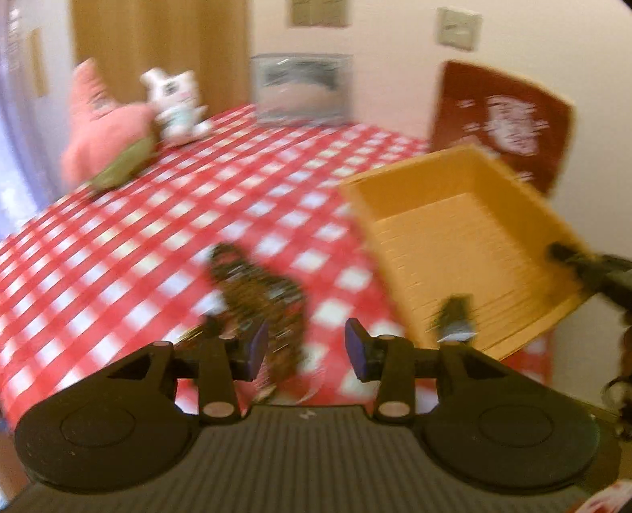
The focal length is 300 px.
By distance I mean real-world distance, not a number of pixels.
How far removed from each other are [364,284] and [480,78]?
35.9 cm

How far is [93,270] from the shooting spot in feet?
0.994

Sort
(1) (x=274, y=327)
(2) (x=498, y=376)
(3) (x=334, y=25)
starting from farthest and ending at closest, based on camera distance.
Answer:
1. (3) (x=334, y=25)
2. (1) (x=274, y=327)
3. (2) (x=498, y=376)

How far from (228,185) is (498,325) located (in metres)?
0.420

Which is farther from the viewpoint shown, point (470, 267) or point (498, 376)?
point (470, 267)

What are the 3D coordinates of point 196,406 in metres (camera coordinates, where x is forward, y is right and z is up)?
(0.207, -0.096, -0.123)

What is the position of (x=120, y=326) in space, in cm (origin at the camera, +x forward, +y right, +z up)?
(25.4, -19.9, -7.3)

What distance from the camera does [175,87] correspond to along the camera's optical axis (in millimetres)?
498

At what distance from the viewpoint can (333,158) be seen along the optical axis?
0.534 meters

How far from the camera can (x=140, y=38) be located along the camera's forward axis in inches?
16.31

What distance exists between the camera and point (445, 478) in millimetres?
39

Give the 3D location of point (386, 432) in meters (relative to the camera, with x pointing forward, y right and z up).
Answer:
(0.054, 0.015, -0.037)

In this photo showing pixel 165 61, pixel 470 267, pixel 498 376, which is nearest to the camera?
pixel 498 376

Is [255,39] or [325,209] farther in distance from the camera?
[255,39]

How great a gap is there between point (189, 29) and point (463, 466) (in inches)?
31.70

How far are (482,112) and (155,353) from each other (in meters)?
0.500

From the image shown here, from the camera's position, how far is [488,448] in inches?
1.68

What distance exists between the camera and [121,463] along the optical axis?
0.120 feet

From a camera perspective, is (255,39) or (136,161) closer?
(136,161)

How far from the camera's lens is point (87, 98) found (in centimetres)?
34.9

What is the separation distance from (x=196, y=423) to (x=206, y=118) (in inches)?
31.65

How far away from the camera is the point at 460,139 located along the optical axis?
0.428 m

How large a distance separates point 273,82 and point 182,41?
252 mm
